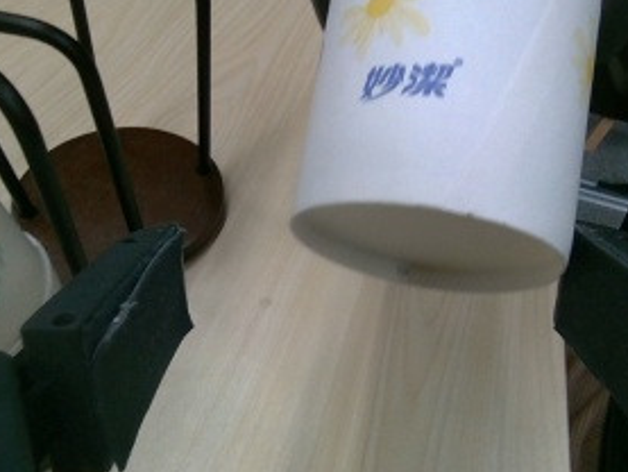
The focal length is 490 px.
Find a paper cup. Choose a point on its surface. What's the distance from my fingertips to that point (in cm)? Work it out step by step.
Where the fingertips would meet: at (366, 250), depth ≈ 11.4 cm
Paper cup: at (443, 171), depth ≈ 8.0 cm
Forward = object depth - fingertip depth = 8.0 - 11.4 = -3.4 cm
Right of the fingertips ≈ 1.0 cm
Down from the fingertips ≈ -1.5 cm
Total distance = √(forward² + right² + down²) = √((-3.4)² + 1.0² + (-1.5)²) = 3.8 cm
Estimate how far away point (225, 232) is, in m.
0.269
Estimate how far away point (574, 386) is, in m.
0.296
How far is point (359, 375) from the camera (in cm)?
22.4
